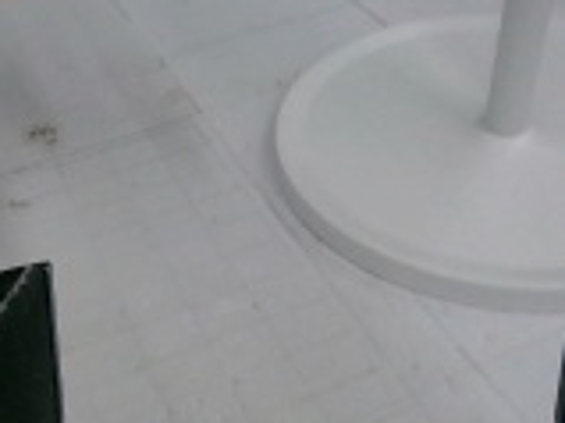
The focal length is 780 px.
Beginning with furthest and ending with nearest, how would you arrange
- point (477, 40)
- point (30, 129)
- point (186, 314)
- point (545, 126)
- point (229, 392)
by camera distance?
point (477, 40) → point (30, 129) → point (545, 126) → point (186, 314) → point (229, 392)

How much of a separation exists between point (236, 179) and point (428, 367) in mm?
132

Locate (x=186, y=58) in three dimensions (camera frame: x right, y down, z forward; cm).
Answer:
(-5.5, -8.6, 44.4)

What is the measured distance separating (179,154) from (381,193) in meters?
0.10

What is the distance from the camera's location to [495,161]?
0.34 metres

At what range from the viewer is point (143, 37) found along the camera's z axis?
1.529 ft

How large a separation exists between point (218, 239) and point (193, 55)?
0.16 meters

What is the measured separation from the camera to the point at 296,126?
368mm

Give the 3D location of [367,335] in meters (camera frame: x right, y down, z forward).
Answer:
(0.031, 0.046, 0.281)

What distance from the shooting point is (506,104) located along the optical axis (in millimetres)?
347

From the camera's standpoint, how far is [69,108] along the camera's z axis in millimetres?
409

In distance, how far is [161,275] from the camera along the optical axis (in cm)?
31.0

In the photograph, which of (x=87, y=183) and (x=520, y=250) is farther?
(x=87, y=183)

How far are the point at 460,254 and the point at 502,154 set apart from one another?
0.223 feet

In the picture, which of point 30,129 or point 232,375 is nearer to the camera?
point 232,375

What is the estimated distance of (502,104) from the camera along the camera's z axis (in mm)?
348

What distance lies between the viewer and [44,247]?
32.6 cm

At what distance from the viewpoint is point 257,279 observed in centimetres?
30.6

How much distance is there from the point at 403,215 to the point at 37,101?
0.708ft

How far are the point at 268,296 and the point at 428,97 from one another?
0.464 ft

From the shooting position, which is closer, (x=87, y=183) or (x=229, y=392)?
(x=229, y=392)

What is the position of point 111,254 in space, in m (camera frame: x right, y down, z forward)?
(-0.072, 0.018, 0.320)

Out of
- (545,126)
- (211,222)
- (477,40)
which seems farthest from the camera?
(477,40)
